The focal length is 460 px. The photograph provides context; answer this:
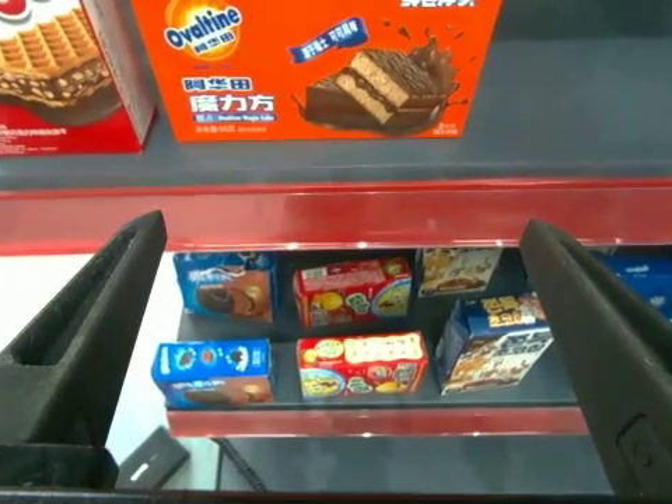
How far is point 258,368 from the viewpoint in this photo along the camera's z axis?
0.511 m

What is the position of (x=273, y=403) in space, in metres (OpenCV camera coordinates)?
(-0.077, 0.188, 0.560)

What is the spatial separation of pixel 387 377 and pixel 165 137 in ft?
1.267

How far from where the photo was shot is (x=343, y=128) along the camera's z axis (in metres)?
0.265

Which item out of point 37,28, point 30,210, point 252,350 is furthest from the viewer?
point 252,350

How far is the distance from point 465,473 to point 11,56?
955 millimetres

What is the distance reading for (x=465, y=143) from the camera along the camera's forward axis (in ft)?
0.900

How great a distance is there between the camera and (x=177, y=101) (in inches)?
9.68

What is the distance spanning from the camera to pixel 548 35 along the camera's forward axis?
0.359 metres

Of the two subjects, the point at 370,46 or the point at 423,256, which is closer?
the point at 370,46

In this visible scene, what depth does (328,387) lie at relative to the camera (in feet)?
1.812

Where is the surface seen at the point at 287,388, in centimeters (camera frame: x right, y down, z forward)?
(-6.1, 17.3, 57.5)

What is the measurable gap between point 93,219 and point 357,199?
15.2cm

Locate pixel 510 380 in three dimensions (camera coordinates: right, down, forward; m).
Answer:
(0.209, 0.154, 0.563)

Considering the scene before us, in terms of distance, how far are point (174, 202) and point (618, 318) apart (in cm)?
22.0

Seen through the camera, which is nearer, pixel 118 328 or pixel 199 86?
pixel 118 328

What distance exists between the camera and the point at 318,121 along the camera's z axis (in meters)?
0.261

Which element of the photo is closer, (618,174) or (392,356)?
(618,174)

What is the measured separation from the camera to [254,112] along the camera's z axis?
25.4 centimetres

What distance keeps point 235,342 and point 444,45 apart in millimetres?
398

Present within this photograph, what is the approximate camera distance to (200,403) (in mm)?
552

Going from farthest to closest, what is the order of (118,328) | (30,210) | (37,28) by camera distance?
(30,210) → (37,28) → (118,328)

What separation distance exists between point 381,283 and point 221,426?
274 millimetres
